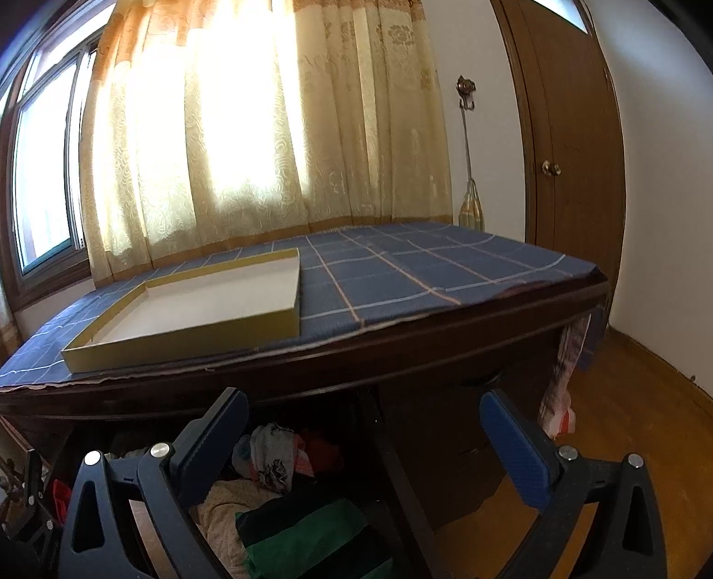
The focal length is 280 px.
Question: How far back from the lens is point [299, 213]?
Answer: 728 mm from the camera.

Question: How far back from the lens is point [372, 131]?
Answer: 678 mm from the camera.

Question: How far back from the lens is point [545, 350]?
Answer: 367 mm from the camera.

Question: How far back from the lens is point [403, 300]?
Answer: 285 mm from the camera.

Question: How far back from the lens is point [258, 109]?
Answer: 588 mm from the camera.

